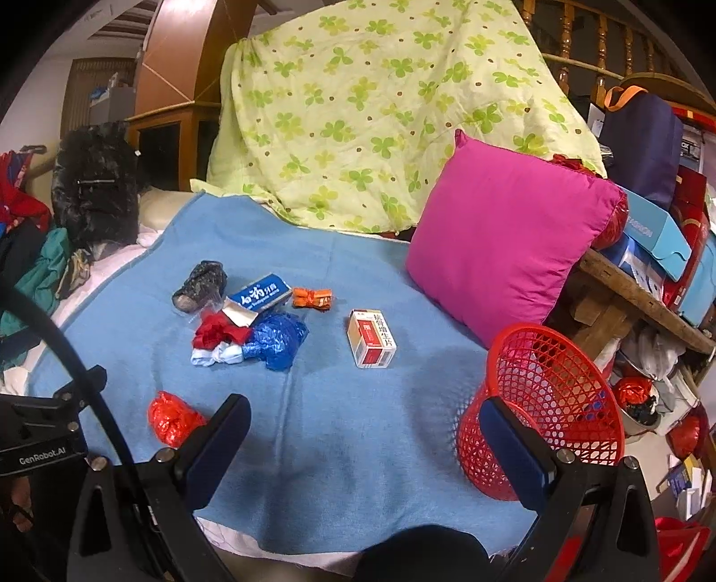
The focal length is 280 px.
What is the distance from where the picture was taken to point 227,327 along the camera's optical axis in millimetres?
370

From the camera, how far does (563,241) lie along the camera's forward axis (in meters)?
0.32

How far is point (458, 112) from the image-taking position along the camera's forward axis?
24.39 inches

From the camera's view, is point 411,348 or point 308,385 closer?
point 308,385

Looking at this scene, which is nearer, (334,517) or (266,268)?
(334,517)

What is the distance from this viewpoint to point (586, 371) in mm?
281

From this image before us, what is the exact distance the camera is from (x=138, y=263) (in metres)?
0.54

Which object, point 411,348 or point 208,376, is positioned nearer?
point 208,376

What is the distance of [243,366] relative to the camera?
1.236 feet

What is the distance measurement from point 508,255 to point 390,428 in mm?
310

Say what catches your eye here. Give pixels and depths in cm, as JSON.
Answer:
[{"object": "red basket", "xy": [543, 403], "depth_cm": 34.6}]

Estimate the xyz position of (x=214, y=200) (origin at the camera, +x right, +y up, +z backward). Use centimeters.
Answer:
(-47.5, 36.5, -73.2)

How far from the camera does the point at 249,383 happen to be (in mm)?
355

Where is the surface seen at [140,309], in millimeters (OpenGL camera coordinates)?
(-449, 11, -420)

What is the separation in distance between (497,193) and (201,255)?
67.4 cm

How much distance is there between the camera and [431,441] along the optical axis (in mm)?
337

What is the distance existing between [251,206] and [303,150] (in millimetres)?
370

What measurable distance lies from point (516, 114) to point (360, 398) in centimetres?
77.0
